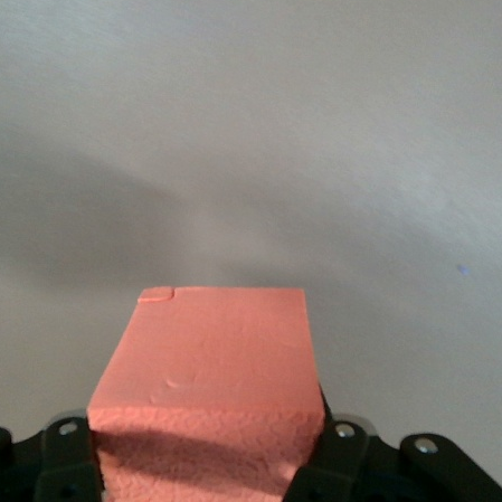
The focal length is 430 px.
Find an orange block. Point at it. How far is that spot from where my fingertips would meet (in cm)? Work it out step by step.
Where the fingertips would meet: pixel (218, 402), depth ≈ 16.4 cm
Orange block: pixel (206, 411), depth ≈ 10.4 cm
Ahead = object depth − fingertip depth = 10.4 − 16.4 = -6.0 cm
Right of the fingertips ≈ 0.1 cm
Down from the fingertips ≈ -2.0 cm
Straight-line distance = √(ahead² + right² + down²) = √((-6.0)² + 0.1² + (-2.0)²) = 6.3 cm
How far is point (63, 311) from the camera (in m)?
0.262
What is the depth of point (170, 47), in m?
0.225
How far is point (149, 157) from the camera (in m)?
0.240
